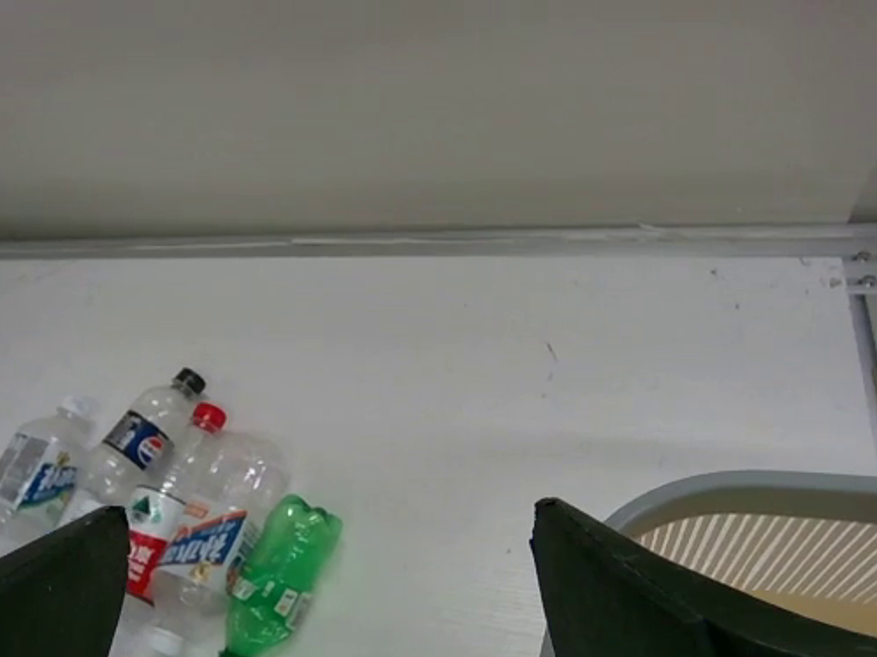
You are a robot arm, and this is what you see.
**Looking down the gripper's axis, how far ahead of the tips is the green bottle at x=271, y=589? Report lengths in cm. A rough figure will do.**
17 centimeters ahead.

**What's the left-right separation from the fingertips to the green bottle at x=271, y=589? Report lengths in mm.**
60 millimeters to the left to line up with the green bottle at x=271, y=589.

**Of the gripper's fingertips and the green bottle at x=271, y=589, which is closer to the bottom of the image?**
The green bottle at x=271, y=589 is nearer the bottom of the image than the gripper's fingertips.

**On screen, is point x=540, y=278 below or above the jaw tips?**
Point x=540, y=278 appears above the jaw tips in the 2D image.

